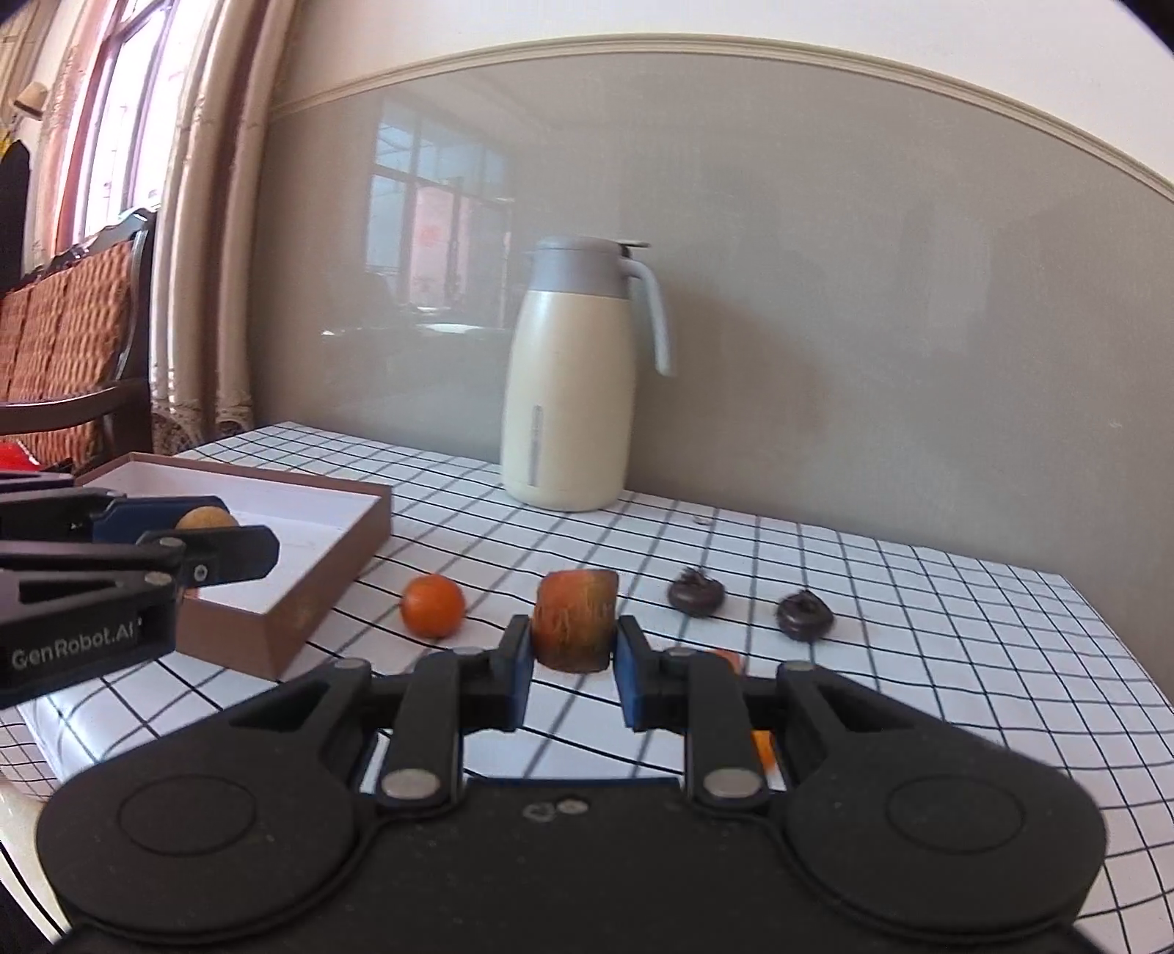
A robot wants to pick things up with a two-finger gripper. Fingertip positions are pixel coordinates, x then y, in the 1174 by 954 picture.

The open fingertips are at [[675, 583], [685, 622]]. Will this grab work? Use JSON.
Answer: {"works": true}

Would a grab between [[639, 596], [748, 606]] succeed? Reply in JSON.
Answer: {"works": true}

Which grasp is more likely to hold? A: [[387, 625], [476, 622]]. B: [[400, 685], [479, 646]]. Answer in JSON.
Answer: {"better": "A", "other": "misses"}

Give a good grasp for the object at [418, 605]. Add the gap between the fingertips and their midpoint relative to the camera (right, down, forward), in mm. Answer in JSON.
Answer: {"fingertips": [[376, 625], [486, 614]], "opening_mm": 72, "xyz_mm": [-91, 78, 338]}

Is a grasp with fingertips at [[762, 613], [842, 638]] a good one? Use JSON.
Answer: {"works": true}

